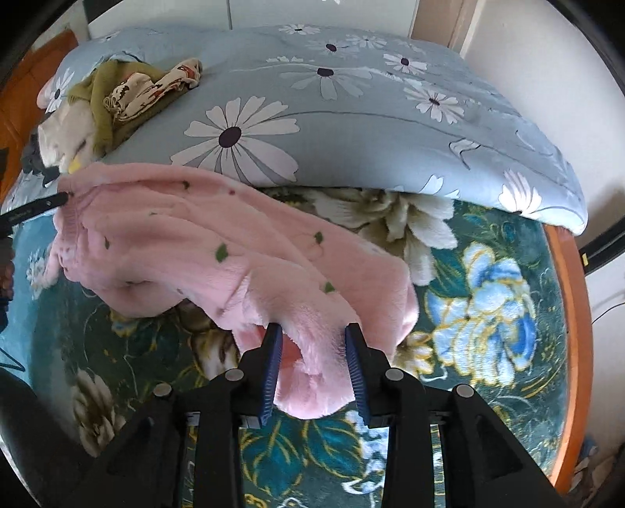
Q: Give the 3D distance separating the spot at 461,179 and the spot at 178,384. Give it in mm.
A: Straight line: 435 millimetres.
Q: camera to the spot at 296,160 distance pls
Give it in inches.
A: The spot at 296,160 sits about 11.0 inches away.
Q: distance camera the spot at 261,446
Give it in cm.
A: Maybe 18.5 centimetres.
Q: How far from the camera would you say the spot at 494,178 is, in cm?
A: About 25.7 centimetres from the camera.
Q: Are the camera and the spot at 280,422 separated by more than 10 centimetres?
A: Yes.
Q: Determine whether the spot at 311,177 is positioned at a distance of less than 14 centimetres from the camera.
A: No.
